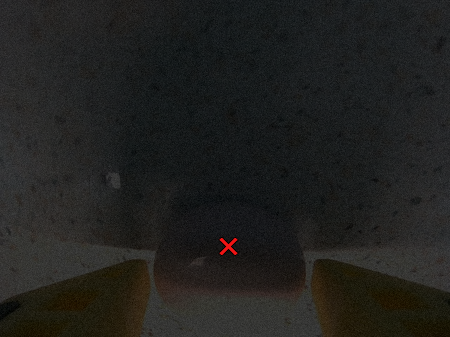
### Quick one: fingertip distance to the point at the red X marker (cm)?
1.9 cm.

